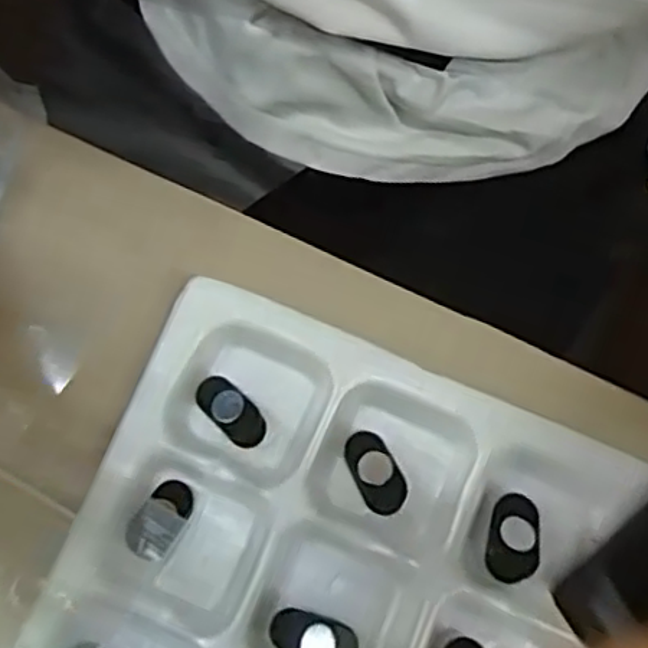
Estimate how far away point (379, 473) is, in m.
0.231
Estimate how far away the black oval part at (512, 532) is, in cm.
23.0
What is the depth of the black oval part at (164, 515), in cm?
23.4
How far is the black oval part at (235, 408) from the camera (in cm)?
24.3
